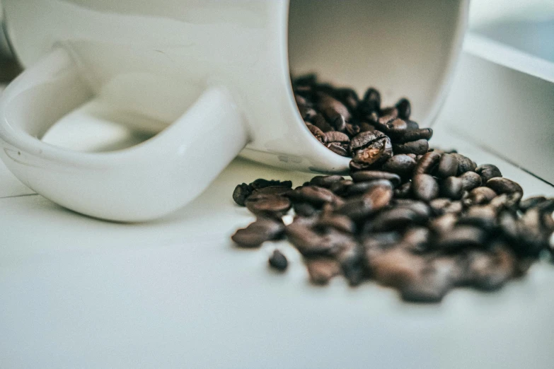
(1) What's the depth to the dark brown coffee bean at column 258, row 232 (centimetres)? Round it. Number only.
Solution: 16
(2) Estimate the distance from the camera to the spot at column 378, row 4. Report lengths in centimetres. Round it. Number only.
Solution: 21
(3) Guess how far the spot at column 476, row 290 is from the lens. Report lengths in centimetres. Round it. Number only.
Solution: 14
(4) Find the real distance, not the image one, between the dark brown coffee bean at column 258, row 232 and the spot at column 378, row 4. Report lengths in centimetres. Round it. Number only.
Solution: 9
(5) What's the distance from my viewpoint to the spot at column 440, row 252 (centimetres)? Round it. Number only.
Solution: 15
